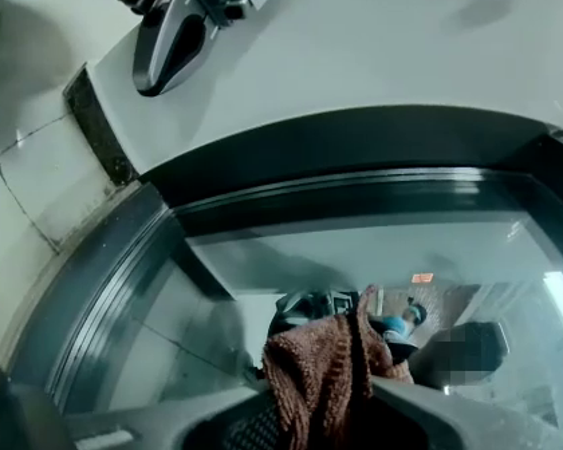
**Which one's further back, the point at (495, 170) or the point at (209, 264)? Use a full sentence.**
In this photo, of the point at (495, 170) and the point at (209, 264), the more distant one is the point at (209, 264).

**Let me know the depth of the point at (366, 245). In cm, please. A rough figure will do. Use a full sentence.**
The point at (366, 245) lies at roughly 42 cm from the camera.

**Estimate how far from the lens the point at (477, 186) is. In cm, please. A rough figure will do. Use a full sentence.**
The distance from the camera to the point at (477, 186) is 26 cm.

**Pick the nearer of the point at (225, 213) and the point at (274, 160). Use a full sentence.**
Between the point at (225, 213) and the point at (274, 160), the lens is nearest to the point at (274, 160).

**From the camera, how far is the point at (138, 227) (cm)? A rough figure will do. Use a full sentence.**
The camera depth at the point at (138, 227) is 39 cm.

